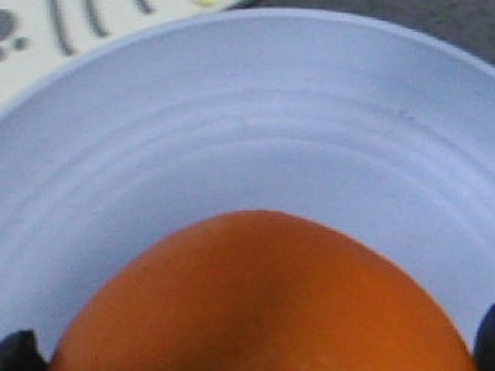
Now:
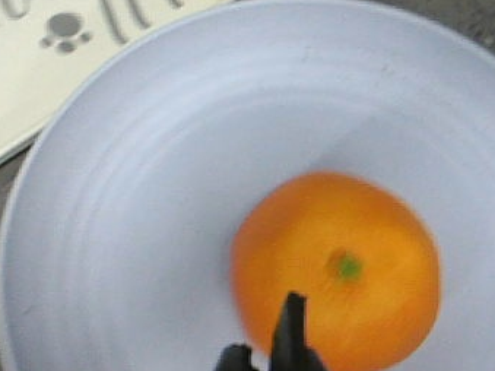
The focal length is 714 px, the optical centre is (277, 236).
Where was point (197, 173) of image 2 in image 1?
[157, 229]
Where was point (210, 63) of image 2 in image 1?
[184, 89]
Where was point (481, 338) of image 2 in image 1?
out of view
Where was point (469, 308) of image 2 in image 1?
out of view
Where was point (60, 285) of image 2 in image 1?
out of view
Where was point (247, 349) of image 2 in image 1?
on the gripper
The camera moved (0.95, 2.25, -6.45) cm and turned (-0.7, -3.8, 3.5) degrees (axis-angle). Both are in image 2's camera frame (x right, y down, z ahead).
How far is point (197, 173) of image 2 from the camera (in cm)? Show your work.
Same point in image 1: (157, 229)
Lens distortion: small
With the camera's turn undone = (157, 229) rotated by (0.7, 3.8, -3.5) degrees = (205, 226)
Disparity in y = 226 - 173 = 53 px
Pixels from centre = 226 - 236 = -10 px
Depth = (focal length · move down - pixels from centre · move ahead) / disparity = (714 · 2.25 - (-10) · (-6.45)) / 53 = (1606.5 - 64.5) / 53 = 1542 / 53 = 29.1 cm
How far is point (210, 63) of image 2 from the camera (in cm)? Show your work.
Same point in image 1: (184, 89)
Lens distortion: small
With the camera's turn undone = (184, 89) rotated by (0.7, 3.8, -3.5) degrees = (223, 85)
Disparity in y = 85 - 63 = 22 px
Pixels from centre = 85 - 236 = -151 px
Depth = (focal length · move down - pixels from centre · move ahead) / disparity = (714 · 2.25 - (-151) · (-6.45)) / 22 = (1606.5 - 973.95) / 22 = 632.55 / 22 = 28.8 cm
